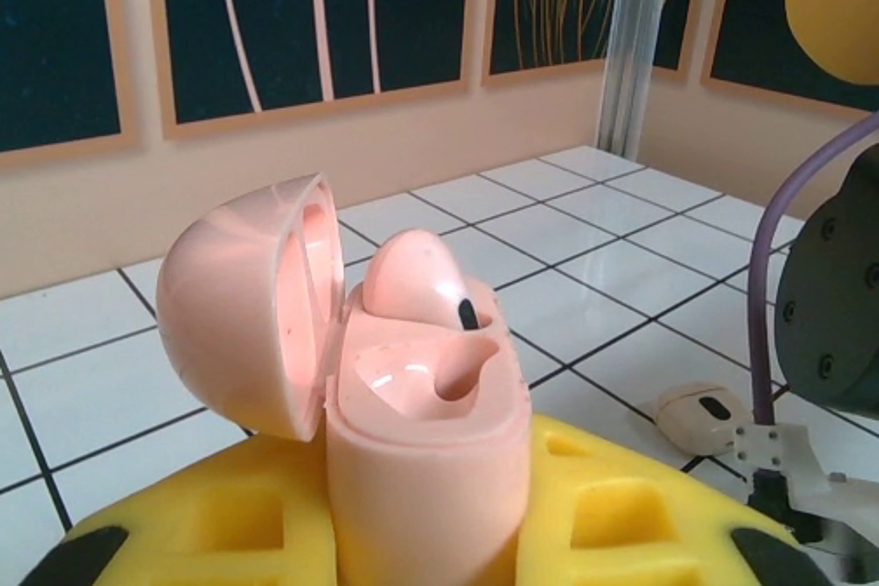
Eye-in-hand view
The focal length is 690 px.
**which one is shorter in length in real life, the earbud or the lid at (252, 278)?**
the earbud

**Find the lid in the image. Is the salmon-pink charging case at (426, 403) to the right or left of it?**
right

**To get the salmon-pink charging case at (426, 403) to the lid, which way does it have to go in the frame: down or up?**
up

